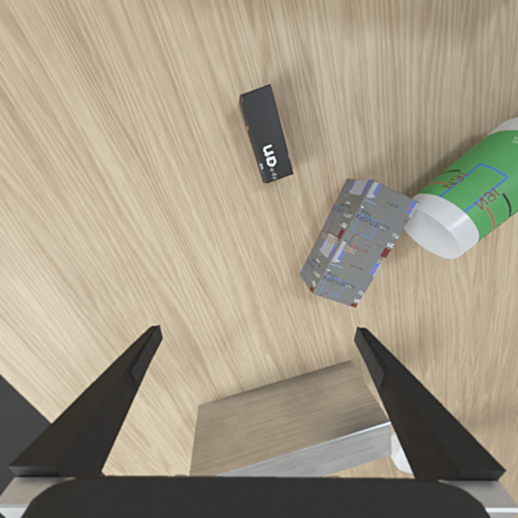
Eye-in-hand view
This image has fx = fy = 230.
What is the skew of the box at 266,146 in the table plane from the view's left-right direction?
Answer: 72 degrees
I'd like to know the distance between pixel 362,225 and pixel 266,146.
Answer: 8.7 centimeters
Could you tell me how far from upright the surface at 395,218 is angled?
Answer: 90 degrees
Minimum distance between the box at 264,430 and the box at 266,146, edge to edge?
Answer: 21.5 centimeters
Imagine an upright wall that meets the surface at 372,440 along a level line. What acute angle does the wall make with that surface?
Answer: 90 degrees
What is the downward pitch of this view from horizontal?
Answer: 68 degrees
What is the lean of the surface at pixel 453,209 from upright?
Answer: 48 degrees
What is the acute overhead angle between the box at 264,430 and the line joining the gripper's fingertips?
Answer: 15 degrees
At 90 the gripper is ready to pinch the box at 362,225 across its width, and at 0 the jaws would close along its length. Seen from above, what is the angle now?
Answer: 68 degrees
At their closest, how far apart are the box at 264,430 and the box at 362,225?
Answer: 10.1 centimeters
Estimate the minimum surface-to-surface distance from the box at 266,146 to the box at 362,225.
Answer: 4.8 centimeters
